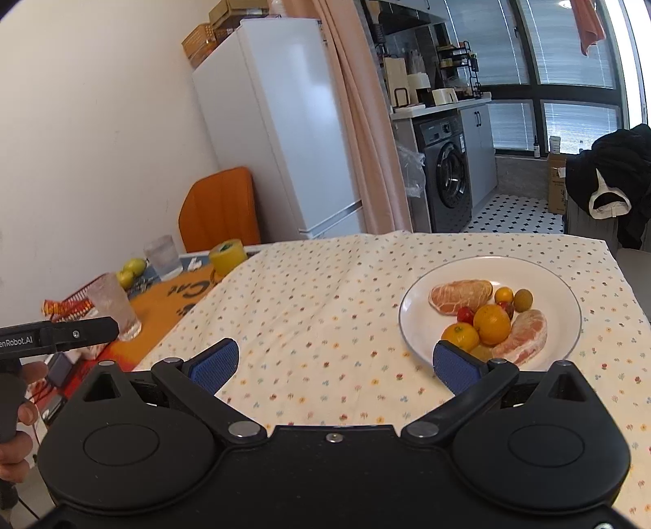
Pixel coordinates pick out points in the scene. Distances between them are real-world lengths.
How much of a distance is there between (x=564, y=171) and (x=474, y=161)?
74.2 cm

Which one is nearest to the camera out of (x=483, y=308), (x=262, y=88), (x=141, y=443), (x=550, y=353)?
(x=141, y=443)

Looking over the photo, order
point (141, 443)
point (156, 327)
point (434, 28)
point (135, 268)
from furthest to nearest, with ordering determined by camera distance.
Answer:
point (434, 28) > point (135, 268) > point (156, 327) > point (141, 443)

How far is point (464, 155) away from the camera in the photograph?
6.122 ft

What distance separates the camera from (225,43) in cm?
89.3

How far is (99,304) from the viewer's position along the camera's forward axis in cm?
45.7

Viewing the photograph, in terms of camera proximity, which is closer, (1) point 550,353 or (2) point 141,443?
(2) point 141,443

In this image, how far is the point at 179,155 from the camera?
4.114ft

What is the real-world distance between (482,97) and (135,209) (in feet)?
8.742

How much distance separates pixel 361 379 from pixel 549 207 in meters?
2.397

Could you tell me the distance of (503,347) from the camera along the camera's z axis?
254mm

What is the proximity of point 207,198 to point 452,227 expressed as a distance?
1.512 metres

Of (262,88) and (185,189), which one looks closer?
(262,88)

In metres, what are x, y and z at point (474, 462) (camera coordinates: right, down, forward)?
(0.027, 0.036, 0.042)

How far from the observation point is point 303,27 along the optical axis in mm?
944

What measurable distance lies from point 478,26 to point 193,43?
2385mm

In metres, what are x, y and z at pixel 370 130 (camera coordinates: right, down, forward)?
(0.187, -0.569, 1.198)

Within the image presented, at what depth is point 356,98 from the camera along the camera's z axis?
1.131 metres

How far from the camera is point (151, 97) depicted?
1.090m

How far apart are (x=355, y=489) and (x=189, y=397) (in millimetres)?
47

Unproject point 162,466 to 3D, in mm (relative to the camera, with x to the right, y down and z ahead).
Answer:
(-30, 36, 40)

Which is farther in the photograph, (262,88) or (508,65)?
(508,65)

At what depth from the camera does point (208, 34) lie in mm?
944
